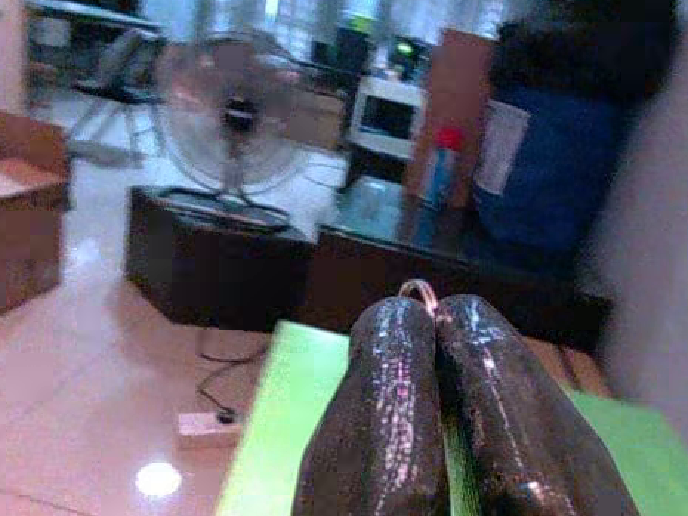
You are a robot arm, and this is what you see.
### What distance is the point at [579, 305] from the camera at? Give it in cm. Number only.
92.6

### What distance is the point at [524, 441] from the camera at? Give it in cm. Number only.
6.1

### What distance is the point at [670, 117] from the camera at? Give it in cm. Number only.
86.7

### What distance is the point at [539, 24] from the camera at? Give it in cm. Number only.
101.2

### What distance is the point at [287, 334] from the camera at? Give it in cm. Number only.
60.3

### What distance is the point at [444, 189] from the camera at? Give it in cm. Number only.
121.5

